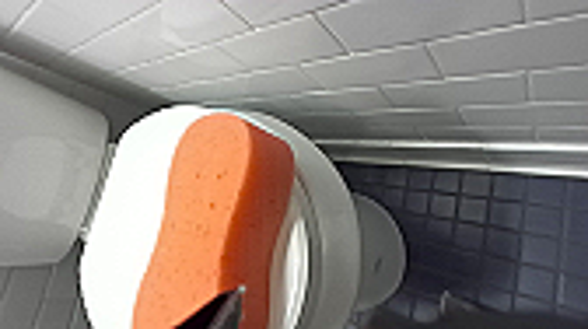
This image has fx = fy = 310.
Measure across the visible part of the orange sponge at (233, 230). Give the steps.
Physical size ≈ 11.0 cm
Edge pixels: (161, 217), (274, 238)
Size in the image = sqrt((274 - 161)^2 + (238 - 217)^2) = 115 px
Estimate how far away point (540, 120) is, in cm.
39.1
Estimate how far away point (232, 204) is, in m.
0.24
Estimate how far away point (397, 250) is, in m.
0.62
